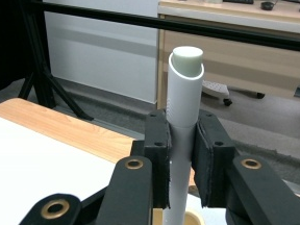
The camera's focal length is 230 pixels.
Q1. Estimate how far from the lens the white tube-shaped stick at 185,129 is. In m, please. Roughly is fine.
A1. 0.09 meters.

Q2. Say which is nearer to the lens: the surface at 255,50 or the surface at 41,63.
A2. The surface at 255,50, it seems.

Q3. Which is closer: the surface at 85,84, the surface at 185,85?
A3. The surface at 185,85 is closer to the camera.

